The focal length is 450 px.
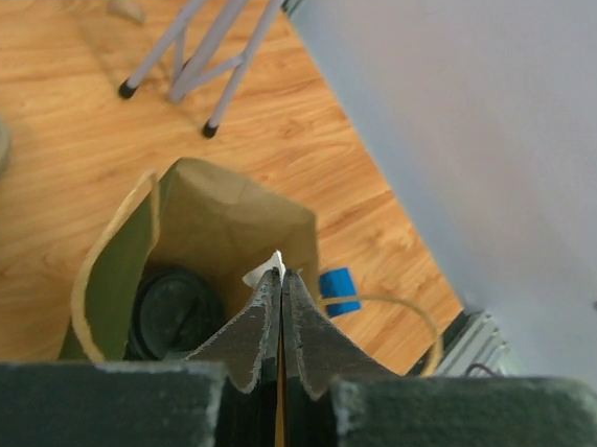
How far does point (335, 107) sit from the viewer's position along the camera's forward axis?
0.861 metres

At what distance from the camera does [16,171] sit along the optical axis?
1.567 ft

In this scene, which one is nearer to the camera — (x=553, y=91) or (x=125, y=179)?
(x=125, y=179)

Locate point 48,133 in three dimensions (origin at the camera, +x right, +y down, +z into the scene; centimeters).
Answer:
(-29.1, -10.5, 51.6)

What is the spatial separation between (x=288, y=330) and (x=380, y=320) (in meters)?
0.641

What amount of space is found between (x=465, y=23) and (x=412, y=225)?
354 mm

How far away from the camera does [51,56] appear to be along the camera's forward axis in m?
0.556

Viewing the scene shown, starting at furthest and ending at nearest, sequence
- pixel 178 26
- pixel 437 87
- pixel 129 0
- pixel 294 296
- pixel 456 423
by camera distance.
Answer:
pixel 437 87 > pixel 129 0 > pixel 178 26 > pixel 294 296 > pixel 456 423

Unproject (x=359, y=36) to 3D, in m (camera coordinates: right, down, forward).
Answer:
(0.114, -0.355, 0.859)

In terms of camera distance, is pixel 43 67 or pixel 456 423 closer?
pixel 456 423

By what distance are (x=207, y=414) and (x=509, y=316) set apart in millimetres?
931

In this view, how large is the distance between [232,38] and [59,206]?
0.433 m

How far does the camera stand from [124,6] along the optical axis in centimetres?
65.1

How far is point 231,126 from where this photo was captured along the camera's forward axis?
2.257 ft

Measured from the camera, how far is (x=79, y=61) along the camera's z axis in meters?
0.577

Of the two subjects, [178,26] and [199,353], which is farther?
[178,26]

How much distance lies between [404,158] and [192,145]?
0.434 meters

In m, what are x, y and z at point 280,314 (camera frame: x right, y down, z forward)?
(-0.004, 0.022, 0.107)

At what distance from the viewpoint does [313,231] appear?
331 mm

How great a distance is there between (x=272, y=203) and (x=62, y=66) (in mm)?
410

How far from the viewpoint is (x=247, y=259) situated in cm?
37.4

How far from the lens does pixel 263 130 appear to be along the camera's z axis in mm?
727

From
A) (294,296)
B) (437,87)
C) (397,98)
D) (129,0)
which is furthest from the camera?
(397,98)
